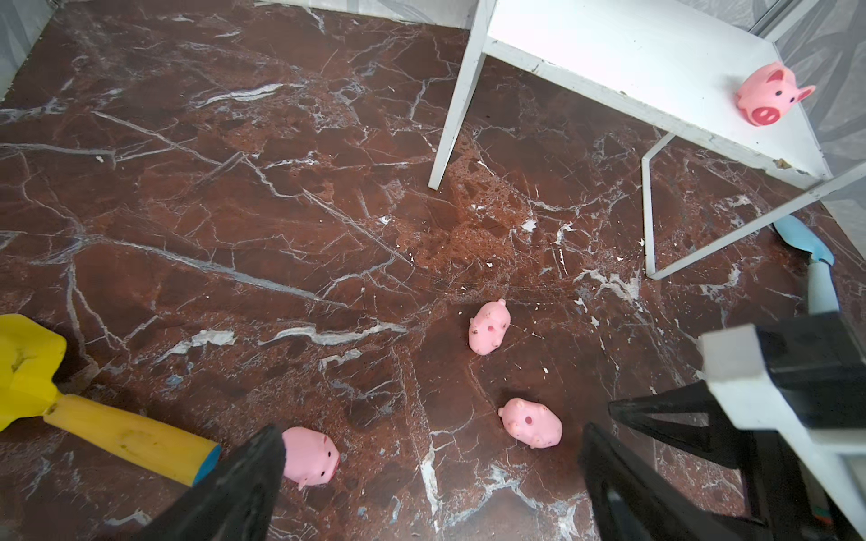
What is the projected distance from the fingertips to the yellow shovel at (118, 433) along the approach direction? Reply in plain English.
Counting only the direction the gripper points, the yellow shovel at (118, 433) is ahead of the jaw tips by 71 millimetres.
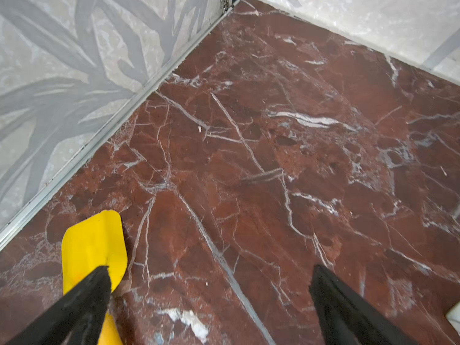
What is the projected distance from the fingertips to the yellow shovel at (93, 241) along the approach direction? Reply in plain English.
Counting only the direction the gripper points, the yellow shovel at (93, 241) is ahead of the jaw tips by 104 millimetres.
